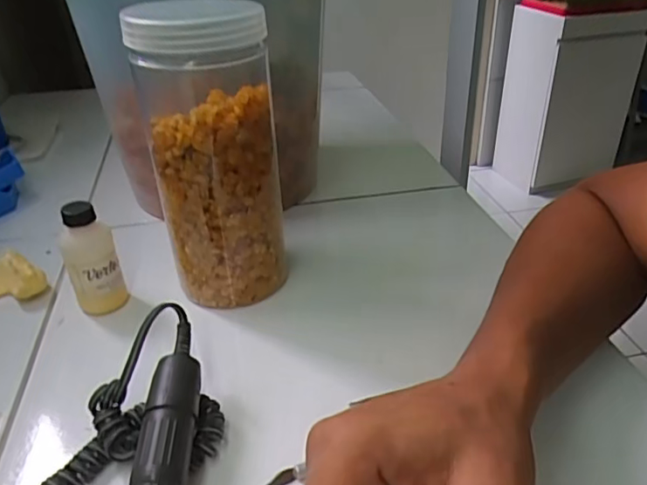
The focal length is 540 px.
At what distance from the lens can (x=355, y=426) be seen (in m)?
0.21

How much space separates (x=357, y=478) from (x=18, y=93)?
0.98m

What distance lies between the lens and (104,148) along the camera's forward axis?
70.2 cm

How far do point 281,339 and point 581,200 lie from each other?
244 millimetres

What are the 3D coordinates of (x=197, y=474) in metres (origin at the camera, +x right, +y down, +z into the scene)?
(-0.069, 0.128, 0.298)

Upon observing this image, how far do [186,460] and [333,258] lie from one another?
22.0 centimetres

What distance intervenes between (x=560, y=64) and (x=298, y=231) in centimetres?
193.5

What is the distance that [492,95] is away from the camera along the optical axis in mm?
2744

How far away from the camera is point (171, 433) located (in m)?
0.28

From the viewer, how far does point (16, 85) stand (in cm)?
94.2

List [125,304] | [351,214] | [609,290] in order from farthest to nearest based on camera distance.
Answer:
[351,214] > [125,304] > [609,290]

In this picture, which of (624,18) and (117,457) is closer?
(117,457)

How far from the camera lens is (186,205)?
14.84 inches

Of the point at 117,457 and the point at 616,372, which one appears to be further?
the point at 616,372

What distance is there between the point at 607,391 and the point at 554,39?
225.6 cm

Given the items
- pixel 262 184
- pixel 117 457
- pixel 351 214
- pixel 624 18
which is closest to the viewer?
pixel 117 457

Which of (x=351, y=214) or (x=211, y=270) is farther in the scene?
(x=351, y=214)

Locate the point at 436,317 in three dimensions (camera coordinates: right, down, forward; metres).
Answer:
(0.086, 0.058, 0.408)

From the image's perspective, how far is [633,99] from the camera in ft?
7.65

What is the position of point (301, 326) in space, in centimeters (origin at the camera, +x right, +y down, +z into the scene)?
(-1.6, 6.3, 40.4)

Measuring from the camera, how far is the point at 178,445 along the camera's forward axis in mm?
279

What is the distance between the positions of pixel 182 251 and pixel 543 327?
259mm

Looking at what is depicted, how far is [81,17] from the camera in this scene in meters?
0.46
